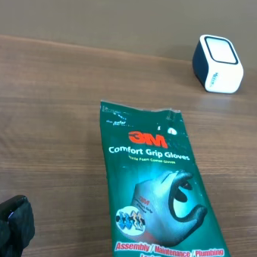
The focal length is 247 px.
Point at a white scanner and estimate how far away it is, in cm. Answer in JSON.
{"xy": [217, 63], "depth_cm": 52.5}
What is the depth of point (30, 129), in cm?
34.0
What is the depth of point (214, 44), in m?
0.558
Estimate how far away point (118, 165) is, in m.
0.298
